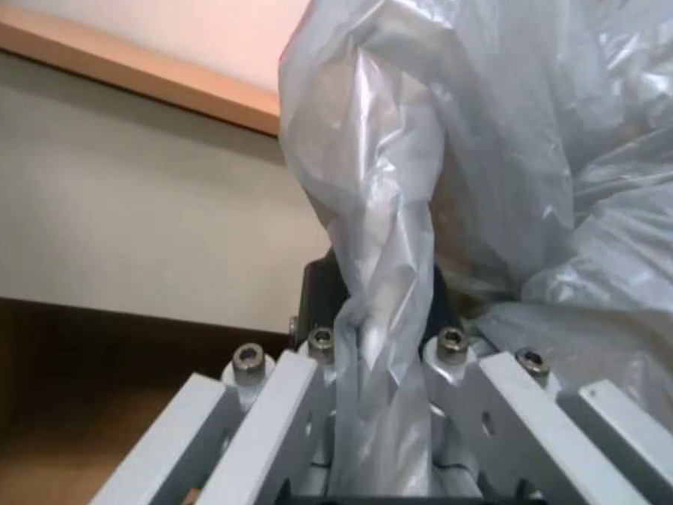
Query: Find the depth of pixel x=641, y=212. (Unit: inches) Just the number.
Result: 5.6
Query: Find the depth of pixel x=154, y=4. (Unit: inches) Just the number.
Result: 21.5
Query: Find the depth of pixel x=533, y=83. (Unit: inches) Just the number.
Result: 4.9
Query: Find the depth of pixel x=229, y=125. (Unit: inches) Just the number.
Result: 11.7
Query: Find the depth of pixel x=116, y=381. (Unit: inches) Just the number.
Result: 22.3
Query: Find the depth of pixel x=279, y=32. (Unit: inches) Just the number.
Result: 23.7
